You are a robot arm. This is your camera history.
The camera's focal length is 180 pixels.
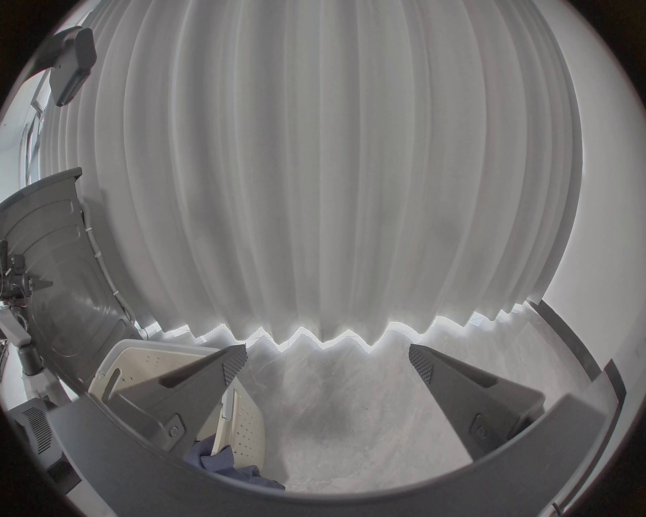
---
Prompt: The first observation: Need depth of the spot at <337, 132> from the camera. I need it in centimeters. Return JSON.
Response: {"result_cm": 35.3}

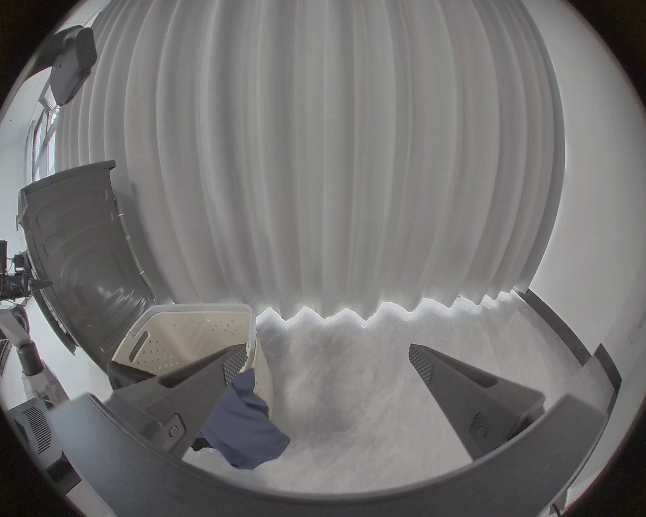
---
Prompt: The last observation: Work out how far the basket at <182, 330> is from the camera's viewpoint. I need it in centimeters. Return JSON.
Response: {"result_cm": 45.0}

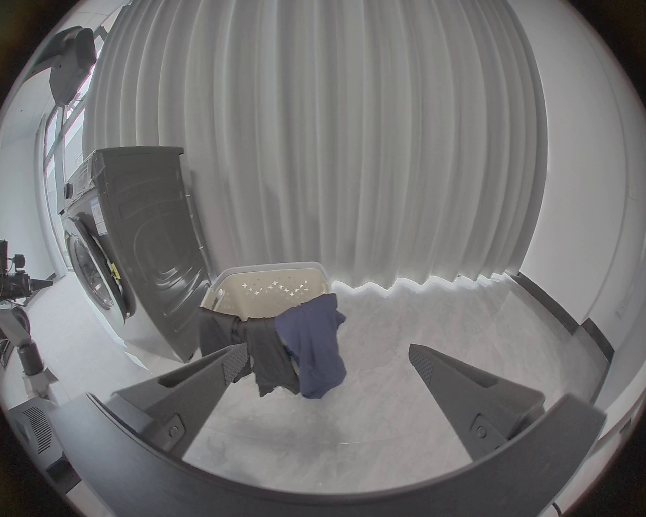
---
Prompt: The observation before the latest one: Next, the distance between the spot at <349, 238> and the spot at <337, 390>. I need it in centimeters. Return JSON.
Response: {"result_cm": 55.9}

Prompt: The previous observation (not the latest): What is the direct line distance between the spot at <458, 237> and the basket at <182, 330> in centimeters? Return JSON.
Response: {"result_cm": 113.4}

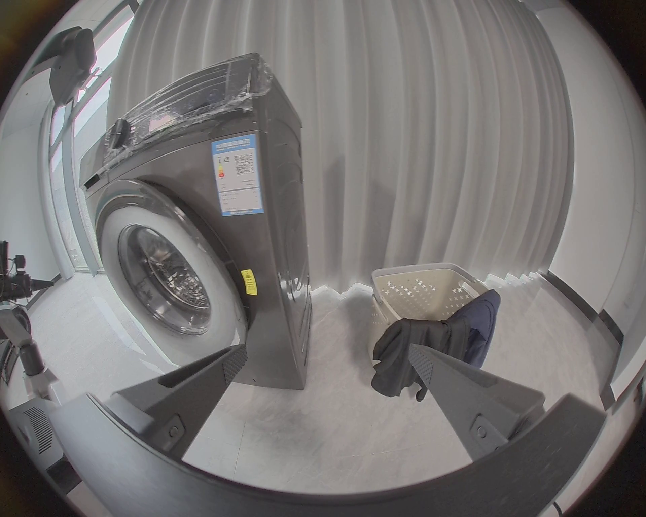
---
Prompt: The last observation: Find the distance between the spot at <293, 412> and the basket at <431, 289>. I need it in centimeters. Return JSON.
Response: {"result_cm": 68.1}

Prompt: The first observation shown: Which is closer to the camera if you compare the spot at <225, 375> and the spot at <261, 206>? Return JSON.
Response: {"result": "spot at <225, 375>"}

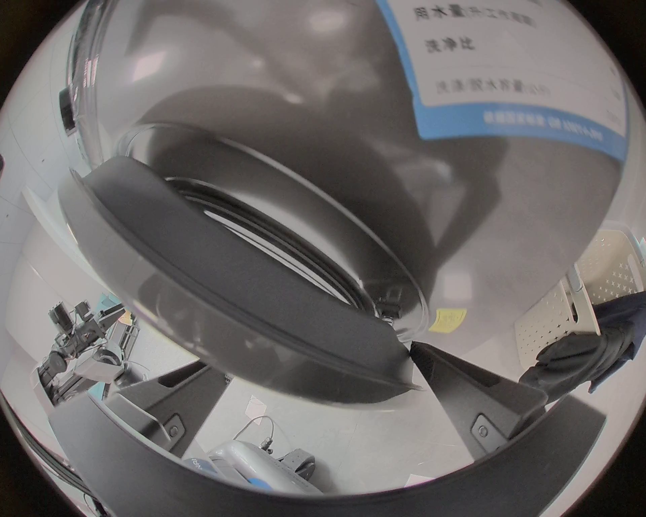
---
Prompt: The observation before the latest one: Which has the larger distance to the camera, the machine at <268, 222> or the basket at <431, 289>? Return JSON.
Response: {"result": "basket"}

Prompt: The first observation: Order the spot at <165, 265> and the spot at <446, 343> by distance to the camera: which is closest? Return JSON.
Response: {"result": "spot at <165, 265>"}

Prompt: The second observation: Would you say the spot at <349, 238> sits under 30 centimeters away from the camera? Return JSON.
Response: {"result": false}

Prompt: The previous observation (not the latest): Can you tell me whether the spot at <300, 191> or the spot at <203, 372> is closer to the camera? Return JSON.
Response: {"result": "spot at <203, 372>"}

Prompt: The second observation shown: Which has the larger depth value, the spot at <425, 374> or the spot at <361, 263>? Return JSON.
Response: {"result": "spot at <361, 263>"}

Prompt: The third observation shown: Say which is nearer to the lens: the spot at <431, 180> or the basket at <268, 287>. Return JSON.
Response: {"result": "basket at <268, 287>"}

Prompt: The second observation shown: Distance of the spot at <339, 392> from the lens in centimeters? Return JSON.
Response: {"result_cm": 52.4}

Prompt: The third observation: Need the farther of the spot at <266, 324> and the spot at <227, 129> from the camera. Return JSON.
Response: {"result": "spot at <227, 129>"}

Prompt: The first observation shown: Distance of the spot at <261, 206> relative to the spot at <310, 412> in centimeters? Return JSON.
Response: {"result_cm": 64.6}

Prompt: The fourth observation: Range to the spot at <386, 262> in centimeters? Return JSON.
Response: {"result_cm": 88.5}

